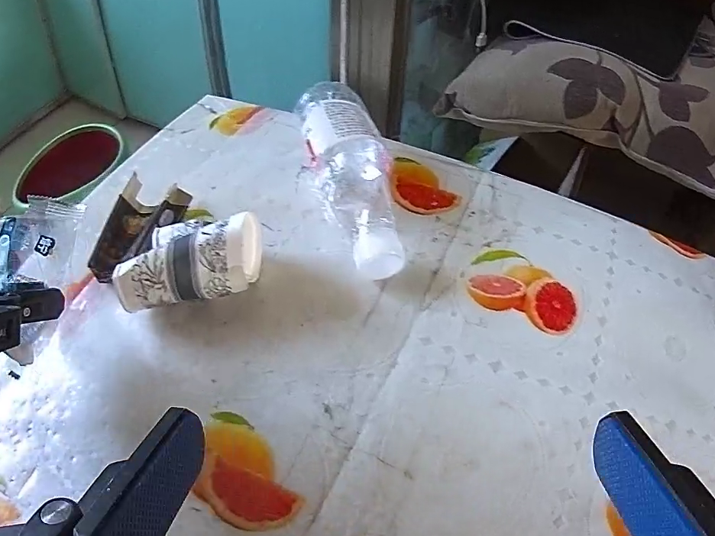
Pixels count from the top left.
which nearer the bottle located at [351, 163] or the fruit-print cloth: the fruit-print cloth
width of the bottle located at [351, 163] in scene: 5 cm
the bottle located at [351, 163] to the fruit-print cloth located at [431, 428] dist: 18 cm
